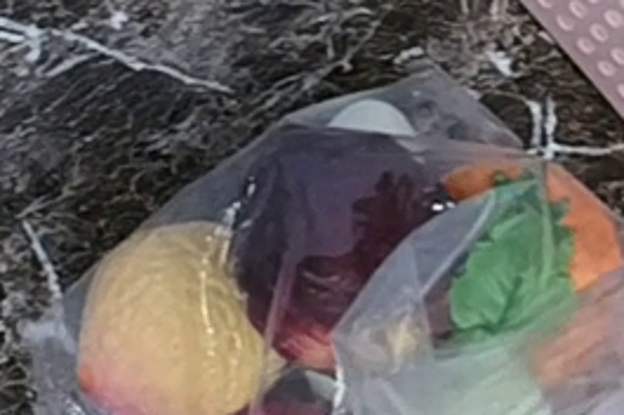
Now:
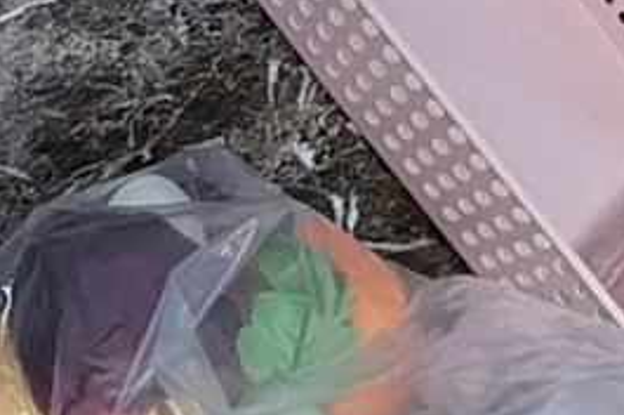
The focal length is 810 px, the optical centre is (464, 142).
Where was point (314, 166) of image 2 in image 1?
[511, 73]
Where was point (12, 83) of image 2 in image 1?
[210, 3]
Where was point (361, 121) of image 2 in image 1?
[554, 27]
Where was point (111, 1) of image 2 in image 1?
out of view
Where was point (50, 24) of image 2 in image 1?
out of view
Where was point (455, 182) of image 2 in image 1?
out of view
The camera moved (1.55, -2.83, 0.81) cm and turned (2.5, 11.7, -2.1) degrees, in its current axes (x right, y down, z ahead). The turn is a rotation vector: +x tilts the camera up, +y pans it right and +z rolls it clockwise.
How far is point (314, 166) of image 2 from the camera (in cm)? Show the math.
In image 1: (511, 73)
Lens distortion: small
With the camera's turn undone = (511, 73) rotated by (-2.5, -11.7, 2.1) degrees = (347, 107)
Parallax in y = 107 - 166 = -59 px
Pixels from centre = 107 - 142 = -35 px
Depth = (focal length × move down - pixels from centre × move ahead) / parallax = (810 × (-2.83) - (-35) × 0.81) / (-59) = (-2292.3 - (-28.35)) / (-59) = -2263.95 / (-59) = 38.4 cm
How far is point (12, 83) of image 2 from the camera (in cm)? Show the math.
In image 1: (210, 3)
Lens distortion: too large to triangulate
Depth by eye ≈ 32.0 cm
